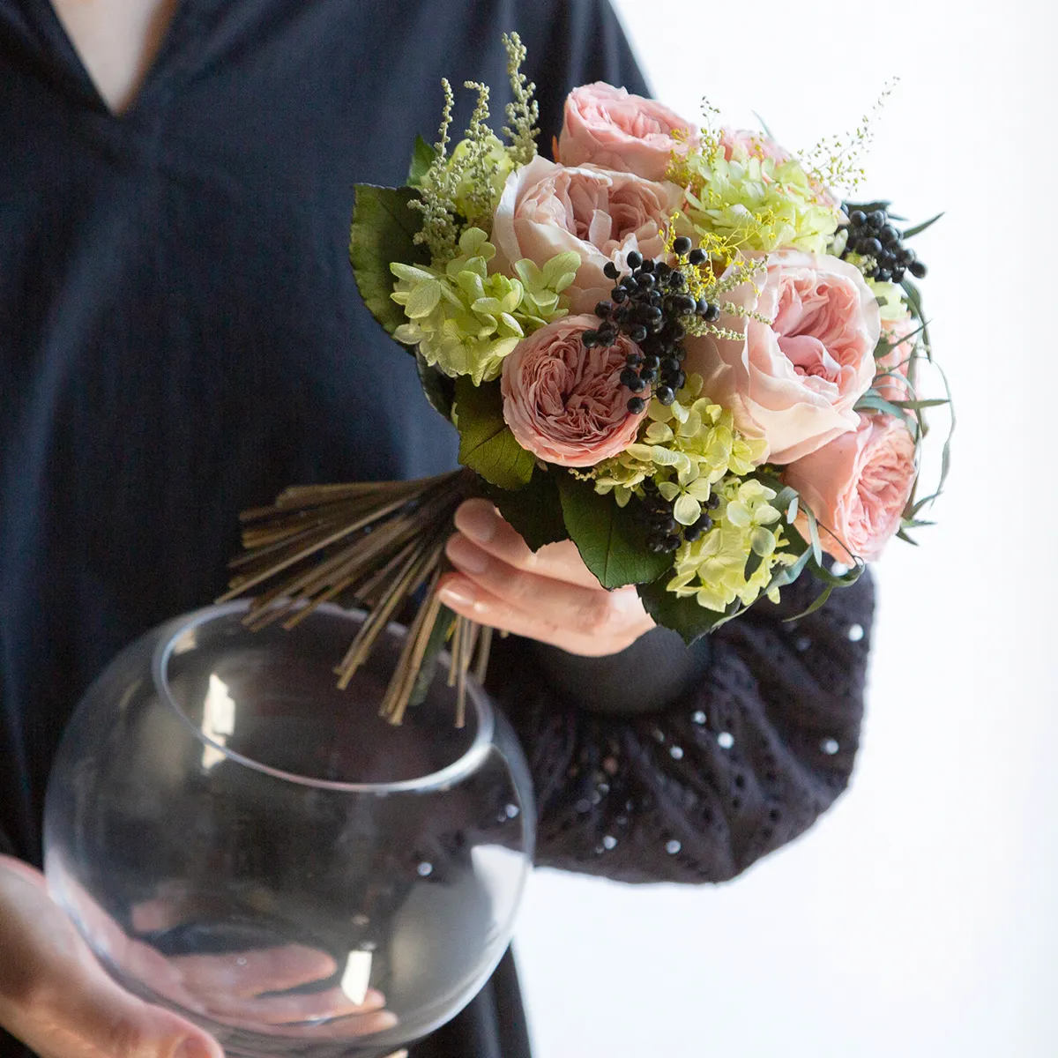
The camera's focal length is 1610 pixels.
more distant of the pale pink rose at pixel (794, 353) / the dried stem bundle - The dried stem bundle.
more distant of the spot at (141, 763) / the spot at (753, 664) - The spot at (753, 664).
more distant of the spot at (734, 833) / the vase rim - The spot at (734, 833).
